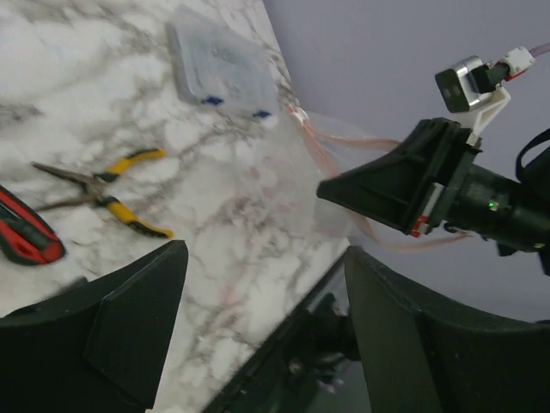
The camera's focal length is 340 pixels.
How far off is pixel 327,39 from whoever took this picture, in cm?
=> Somewhere near 73.9 centimeters.
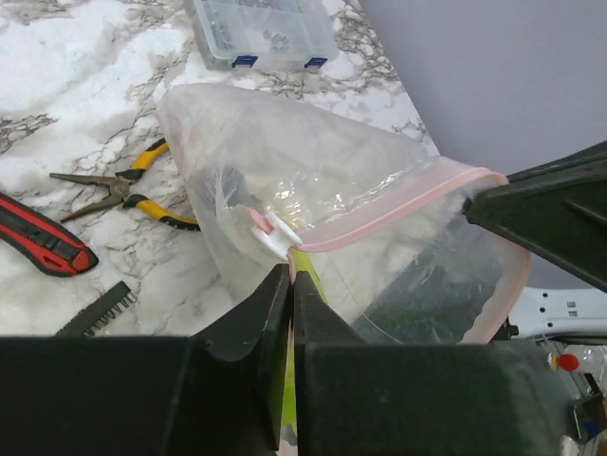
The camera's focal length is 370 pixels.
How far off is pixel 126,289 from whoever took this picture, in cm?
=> Somewhere near 35.4 centimeters.
